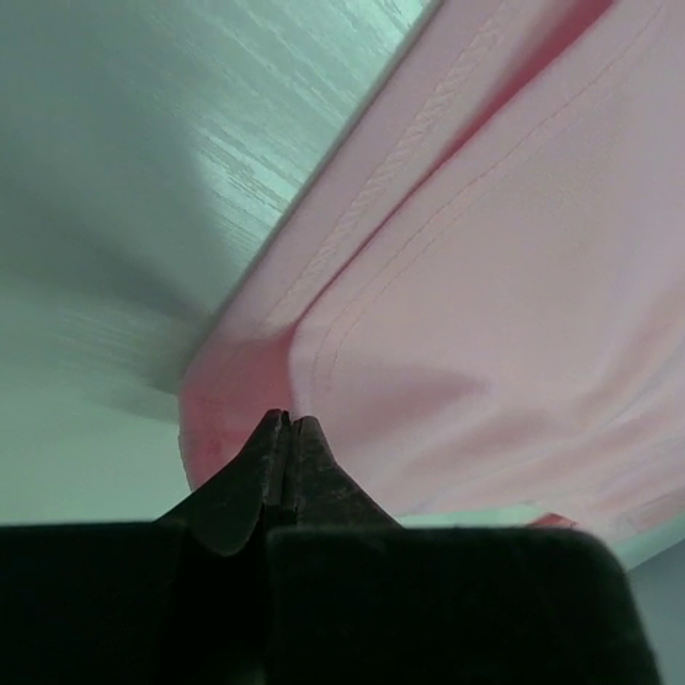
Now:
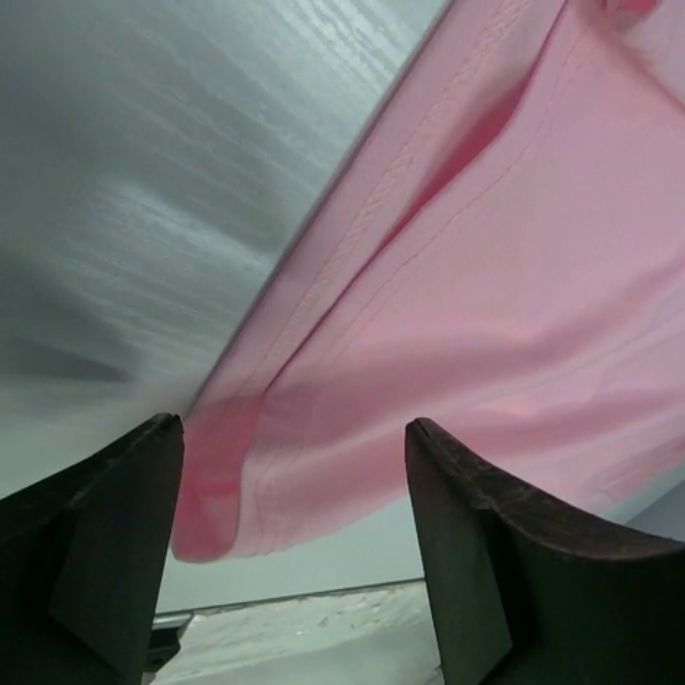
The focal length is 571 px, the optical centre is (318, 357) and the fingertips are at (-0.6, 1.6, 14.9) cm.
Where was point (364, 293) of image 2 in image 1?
[418, 215]
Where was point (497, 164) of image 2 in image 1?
[596, 59]
